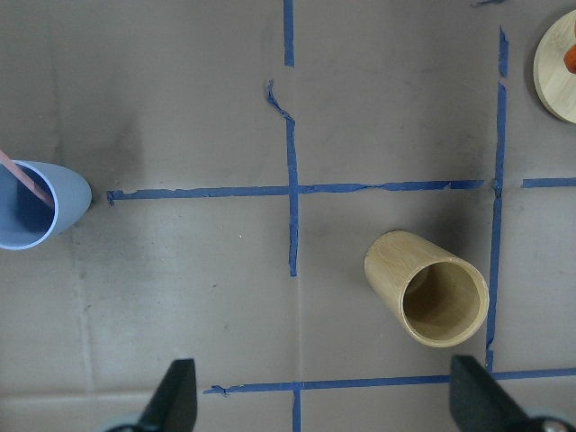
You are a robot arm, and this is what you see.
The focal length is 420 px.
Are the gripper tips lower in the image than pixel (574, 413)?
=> Nope
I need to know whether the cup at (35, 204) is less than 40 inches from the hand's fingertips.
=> Yep
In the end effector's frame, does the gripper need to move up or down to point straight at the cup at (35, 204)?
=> Up
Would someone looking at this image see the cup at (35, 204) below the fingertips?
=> Nope
